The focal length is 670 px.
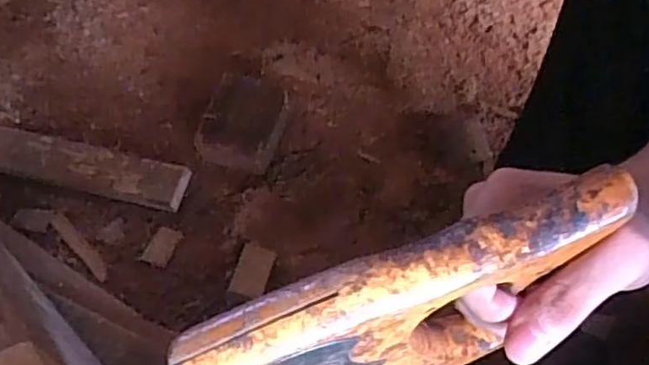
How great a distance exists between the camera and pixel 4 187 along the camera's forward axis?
0.88 meters

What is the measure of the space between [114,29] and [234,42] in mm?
194

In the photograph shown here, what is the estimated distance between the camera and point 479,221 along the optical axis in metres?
0.23

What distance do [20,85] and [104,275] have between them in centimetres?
33.8

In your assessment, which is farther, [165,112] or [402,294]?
[165,112]

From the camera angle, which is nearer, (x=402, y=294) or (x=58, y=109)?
(x=402, y=294)

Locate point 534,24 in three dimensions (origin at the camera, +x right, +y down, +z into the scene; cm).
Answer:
(30.1, -22.8, 93.9)

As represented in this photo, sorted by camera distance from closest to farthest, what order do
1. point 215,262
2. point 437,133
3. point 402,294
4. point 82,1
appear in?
1. point 402,294
2. point 215,262
3. point 437,133
4. point 82,1

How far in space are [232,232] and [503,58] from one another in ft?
1.46

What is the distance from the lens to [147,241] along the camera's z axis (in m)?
0.82

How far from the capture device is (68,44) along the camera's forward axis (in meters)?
1.02

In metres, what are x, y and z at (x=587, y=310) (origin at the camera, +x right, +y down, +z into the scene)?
(0.099, 0.048, 0.246)

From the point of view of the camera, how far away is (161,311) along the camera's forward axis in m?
0.77

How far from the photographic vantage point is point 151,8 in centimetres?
105.2

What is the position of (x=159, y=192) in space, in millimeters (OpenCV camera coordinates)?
(-203, 12, 835)

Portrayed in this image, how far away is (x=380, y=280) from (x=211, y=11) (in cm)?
87.9

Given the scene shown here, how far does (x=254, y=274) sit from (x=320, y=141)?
0.658ft

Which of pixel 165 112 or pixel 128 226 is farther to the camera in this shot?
pixel 165 112

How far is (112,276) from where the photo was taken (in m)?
0.81

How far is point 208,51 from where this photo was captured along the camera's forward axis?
98.0 centimetres

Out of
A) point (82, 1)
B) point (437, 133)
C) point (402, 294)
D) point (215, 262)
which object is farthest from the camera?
point (82, 1)

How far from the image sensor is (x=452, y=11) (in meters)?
0.97

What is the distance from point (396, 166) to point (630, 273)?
613mm
